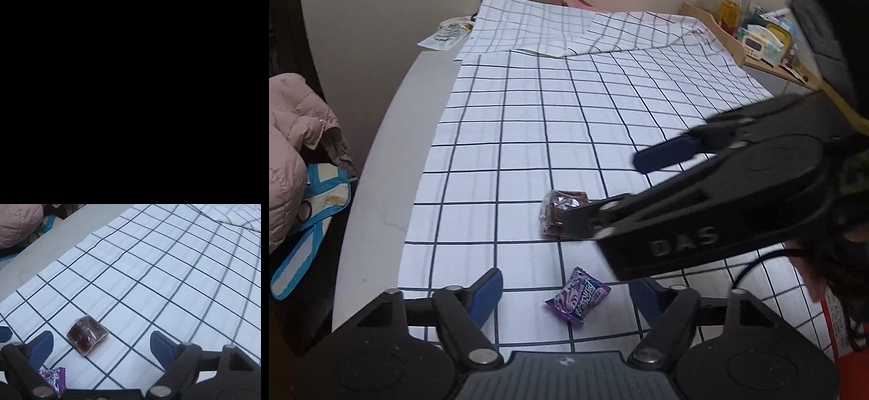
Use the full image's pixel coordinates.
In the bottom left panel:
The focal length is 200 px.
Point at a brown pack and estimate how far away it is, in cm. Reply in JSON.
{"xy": [87, 337], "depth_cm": 19.2}
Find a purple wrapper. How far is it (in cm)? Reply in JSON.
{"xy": [53, 378], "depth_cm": 18.0}
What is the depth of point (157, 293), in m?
0.249
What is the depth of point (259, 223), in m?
0.333
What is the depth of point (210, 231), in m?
0.328
